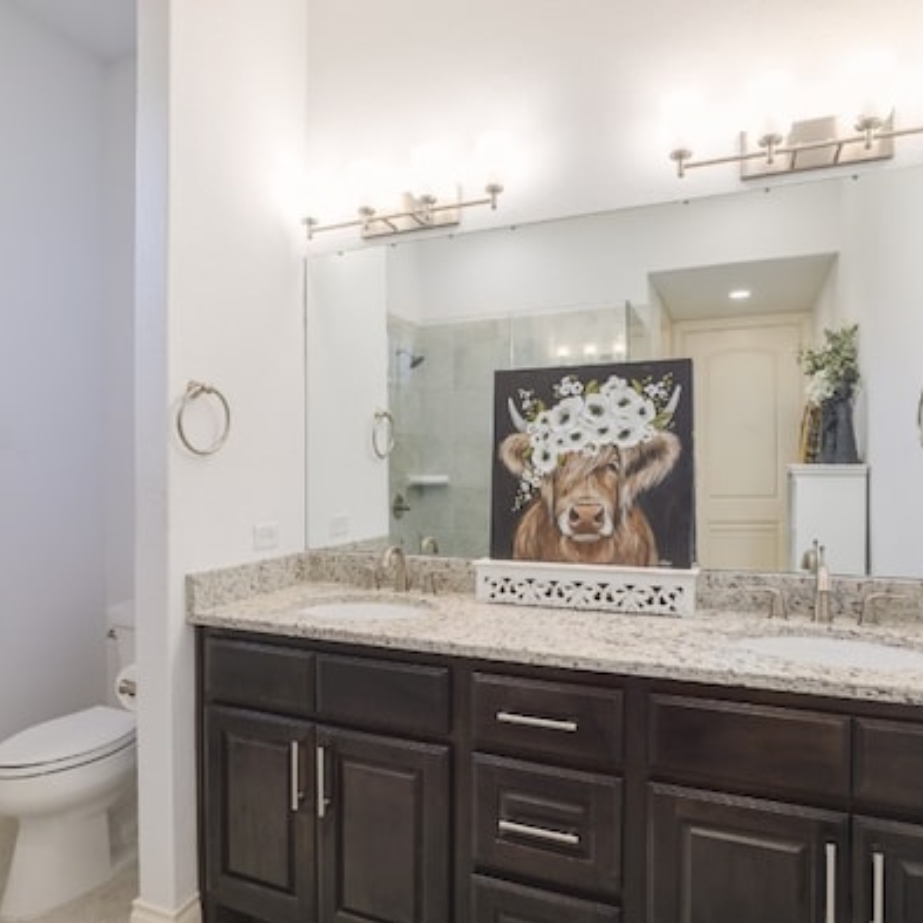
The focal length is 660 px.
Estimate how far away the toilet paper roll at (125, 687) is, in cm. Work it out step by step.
Opposite edges: (126, 665), (128, 710)
Physical size ≈ 15.6 cm
Size in pixels = sqrt((128 - 126)^2 + (710 - 665)^2) = 45 px
Distance = focal length * physical size / size in pixels = 660 * 15.6 / 45 = 228.8 cm
